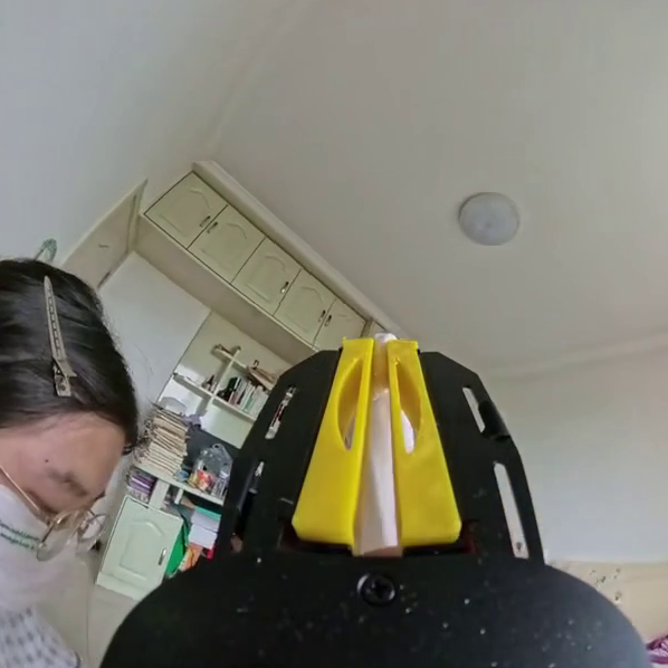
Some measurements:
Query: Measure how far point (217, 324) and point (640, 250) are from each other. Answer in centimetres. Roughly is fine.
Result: It's about 341 cm.
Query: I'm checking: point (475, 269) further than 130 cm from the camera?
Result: yes
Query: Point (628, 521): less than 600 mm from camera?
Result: no
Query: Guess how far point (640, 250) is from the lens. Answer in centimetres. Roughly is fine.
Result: I'd say 145 cm.
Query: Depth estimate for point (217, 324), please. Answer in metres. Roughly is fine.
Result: I'd say 2.71 m.
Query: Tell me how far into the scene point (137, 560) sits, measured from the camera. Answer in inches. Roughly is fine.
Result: 60 in.
